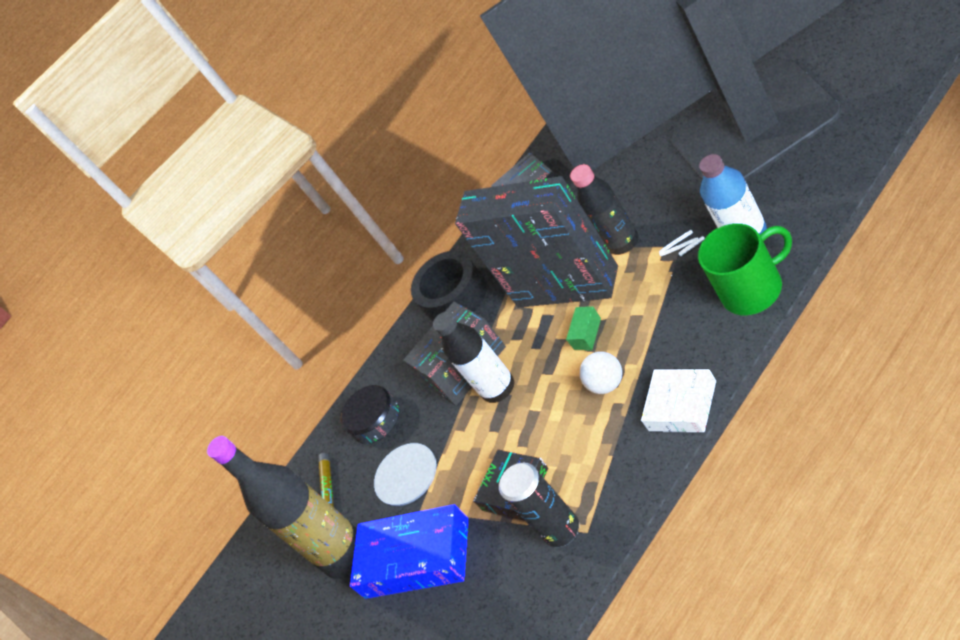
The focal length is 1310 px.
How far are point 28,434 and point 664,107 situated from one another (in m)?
2.522

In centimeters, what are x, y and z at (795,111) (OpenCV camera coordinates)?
(46.0, -30.4, 191.1)

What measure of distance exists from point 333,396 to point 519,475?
1.711m

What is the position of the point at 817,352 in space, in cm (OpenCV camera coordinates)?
(68.9, 6.6, 267.7)

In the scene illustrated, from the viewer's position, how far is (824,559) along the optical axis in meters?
2.409

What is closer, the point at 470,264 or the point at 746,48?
the point at 746,48

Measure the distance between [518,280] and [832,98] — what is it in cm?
52.4

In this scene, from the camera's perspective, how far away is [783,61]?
1.982 m

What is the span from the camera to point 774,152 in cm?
188.3

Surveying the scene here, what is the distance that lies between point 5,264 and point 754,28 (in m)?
3.194

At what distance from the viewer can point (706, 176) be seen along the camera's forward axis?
5.686 feet

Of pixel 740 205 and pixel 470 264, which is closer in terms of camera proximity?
pixel 740 205

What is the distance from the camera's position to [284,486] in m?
1.679

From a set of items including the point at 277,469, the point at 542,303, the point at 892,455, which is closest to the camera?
the point at 277,469

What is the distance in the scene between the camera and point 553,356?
1.865 meters

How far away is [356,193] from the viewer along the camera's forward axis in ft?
12.110

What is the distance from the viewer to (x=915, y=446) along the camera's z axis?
2456 millimetres
